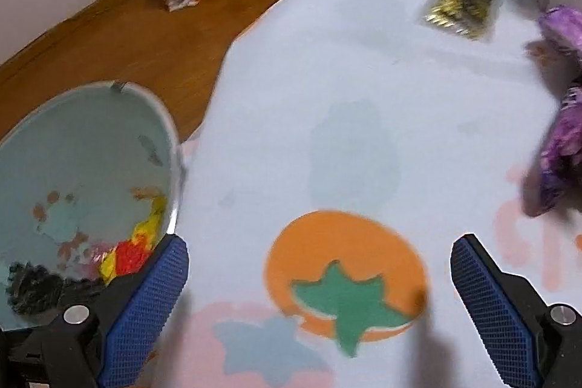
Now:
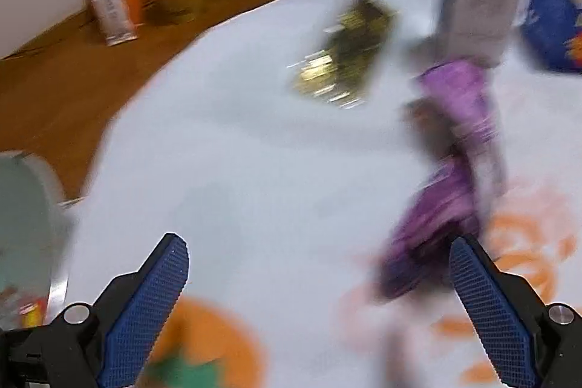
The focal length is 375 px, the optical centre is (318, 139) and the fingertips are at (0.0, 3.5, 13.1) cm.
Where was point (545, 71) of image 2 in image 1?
out of view
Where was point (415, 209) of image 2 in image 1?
[555, 130]
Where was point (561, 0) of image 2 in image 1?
out of view
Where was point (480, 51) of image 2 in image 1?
out of view
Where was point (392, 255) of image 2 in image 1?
[539, 172]
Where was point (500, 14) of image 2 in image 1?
out of view
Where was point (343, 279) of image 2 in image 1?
[497, 194]
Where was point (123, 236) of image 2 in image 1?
[265, 152]
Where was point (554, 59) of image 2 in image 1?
out of view
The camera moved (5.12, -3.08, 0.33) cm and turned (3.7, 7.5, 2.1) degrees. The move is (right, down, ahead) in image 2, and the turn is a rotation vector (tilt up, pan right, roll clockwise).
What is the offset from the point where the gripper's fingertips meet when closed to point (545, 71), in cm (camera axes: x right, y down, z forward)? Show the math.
Match in image 1: out of view, so can't triangulate
Depth ≈ 26.3 cm
Right of the camera ≈ 18.6 cm
Down from the camera ≈ -5.6 cm
Offset = (right, down, depth) − fingertips = (18.6, -5.6, 26.3) − (0.0, 3.5, 13.1) = (18.6, -9.1, 13.2) cm
Is that point where the fingertips would close? no
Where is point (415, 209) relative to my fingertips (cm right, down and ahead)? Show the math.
Match in image 1: (555, 130)
Lens distortion: too large to triangulate
Depth ≈ 15.2 cm
Right of the camera ≈ 4.1 cm
Down from the camera ≈ 2.9 cm
Offset = (right, down, depth) − fingertips = (4.1, 2.9, 15.2) − (0.0, 3.5, 13.1) = (4.1, -0.6, 2.1) cm
Is that point where the fingertips would close? no
